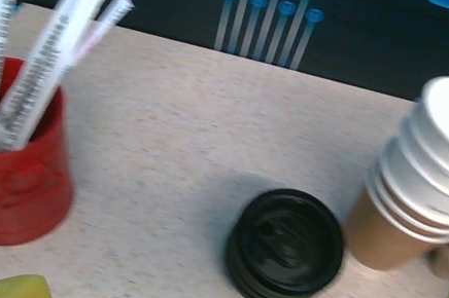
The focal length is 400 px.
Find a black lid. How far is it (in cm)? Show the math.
Position in the image: (284, 247)
Edges: (241, 291), (326, 206)
Size in the image = √((326 − 241)² + (291 − 206)²) = 120 px
Real size ≈ 9.7 cm
Distance from the camera = focal length × real size ÷ size in the image = 400 × 9.7 ÷ 120 = 32.3 cm
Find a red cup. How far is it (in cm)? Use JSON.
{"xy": [9, 197], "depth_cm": 27.6}
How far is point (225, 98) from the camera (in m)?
0.495
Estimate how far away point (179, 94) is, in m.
0.482
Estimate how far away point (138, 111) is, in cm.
44.7
